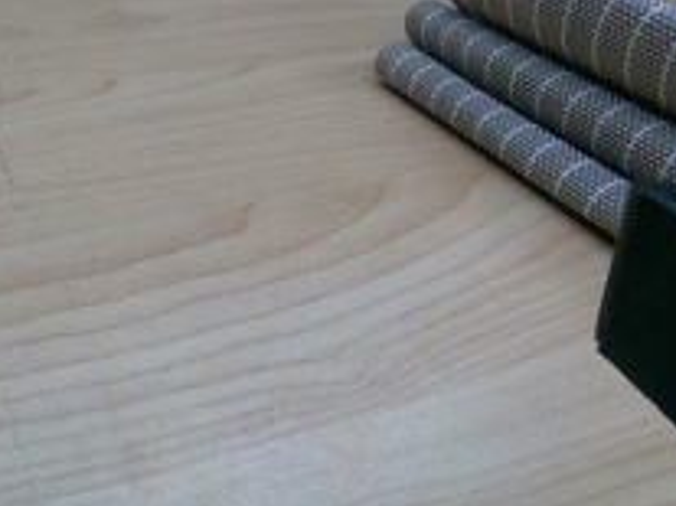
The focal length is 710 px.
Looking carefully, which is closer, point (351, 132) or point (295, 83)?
point (351, 132)

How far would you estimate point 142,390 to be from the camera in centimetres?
16.2

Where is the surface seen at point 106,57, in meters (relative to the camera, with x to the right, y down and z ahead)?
(-0.101, -0.086, 0.295)

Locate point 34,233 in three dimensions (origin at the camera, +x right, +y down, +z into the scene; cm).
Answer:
(-8.9, -0.6, 19.7)

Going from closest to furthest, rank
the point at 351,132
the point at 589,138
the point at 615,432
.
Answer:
the point at 615,432, the point at 589,138, the point at 351,132

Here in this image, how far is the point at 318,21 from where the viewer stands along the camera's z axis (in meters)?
0.37

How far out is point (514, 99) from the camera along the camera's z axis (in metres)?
0.28

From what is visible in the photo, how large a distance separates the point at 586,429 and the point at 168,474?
101 mm

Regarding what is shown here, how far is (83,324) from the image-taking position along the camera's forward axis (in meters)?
0.17

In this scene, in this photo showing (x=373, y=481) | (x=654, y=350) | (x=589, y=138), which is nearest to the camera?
(x=654, y=350)

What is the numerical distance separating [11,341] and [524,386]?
0.422ft

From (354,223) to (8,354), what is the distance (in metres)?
0.12

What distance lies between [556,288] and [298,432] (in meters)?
0.10

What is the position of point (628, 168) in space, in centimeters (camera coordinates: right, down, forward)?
(9.3, -2.8, 25.0)

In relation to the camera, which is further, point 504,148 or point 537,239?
point 504,148

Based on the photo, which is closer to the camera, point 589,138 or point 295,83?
point 589,138

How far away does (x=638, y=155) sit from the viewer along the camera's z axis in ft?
0.81

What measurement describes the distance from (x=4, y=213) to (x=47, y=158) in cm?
3.3

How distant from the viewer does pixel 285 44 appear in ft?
1.11

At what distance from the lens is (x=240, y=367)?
174 millimetres

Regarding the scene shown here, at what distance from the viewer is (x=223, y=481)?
0.15m

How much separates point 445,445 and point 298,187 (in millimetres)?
105

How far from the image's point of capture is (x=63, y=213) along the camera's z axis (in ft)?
0.68
